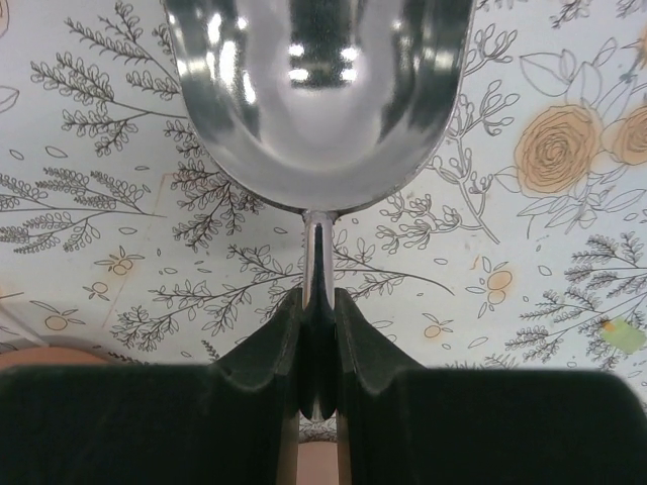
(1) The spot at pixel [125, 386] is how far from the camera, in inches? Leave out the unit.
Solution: 1.3
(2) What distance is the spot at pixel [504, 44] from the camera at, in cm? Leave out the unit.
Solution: 14.8
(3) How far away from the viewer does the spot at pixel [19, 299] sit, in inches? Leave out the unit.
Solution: 6.5
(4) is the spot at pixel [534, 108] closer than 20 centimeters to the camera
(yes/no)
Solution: yes
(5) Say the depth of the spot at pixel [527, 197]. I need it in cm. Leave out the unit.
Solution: 17.8
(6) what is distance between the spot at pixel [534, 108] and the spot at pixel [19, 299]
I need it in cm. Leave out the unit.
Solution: 22.8
